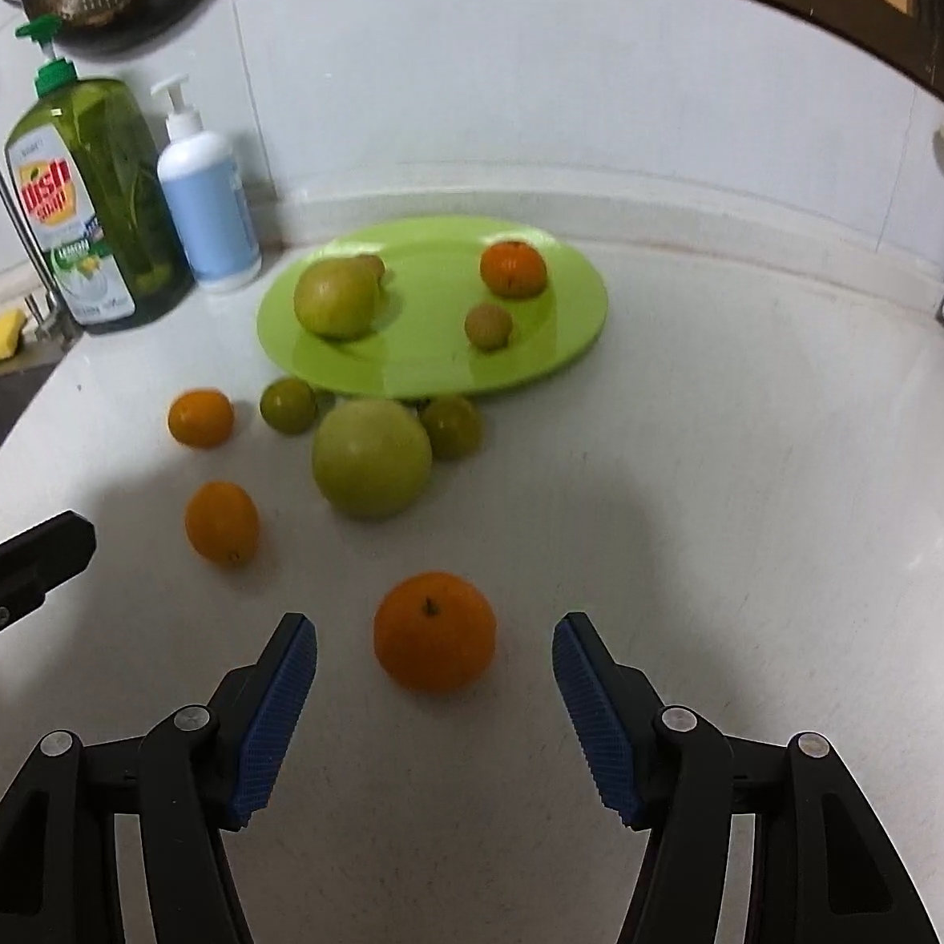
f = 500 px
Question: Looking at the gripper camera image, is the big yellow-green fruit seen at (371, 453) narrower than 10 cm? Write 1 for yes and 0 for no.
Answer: 1

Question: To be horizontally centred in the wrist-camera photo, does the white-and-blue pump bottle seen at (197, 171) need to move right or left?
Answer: right

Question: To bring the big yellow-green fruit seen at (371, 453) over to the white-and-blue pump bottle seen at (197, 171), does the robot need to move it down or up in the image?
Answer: up

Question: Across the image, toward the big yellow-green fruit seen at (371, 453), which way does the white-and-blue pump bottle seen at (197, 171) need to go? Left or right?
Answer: right

